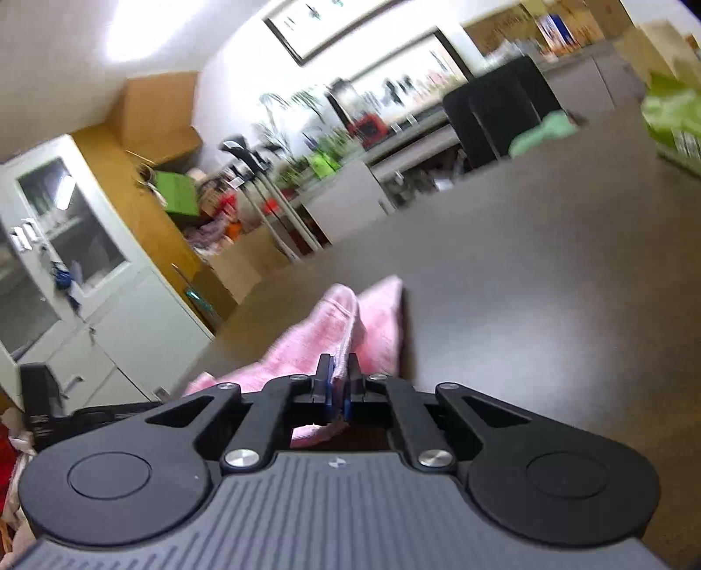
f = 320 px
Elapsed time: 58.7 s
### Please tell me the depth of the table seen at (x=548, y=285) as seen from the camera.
Approx. 0.20 m.

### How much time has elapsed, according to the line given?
58.7 seconds

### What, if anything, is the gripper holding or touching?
It is gripping a pink cloth.

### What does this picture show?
A black gripper reaches over a dark tabletop and pinches a pink cloth, in a tilted view of a cluttered room with cabinets and boxes.

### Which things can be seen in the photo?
A black gripper, a pink cloth, a dark table, a white cabinet with glass doors, cardboard boxes, a black chair, framed pictures and a plant are in view.

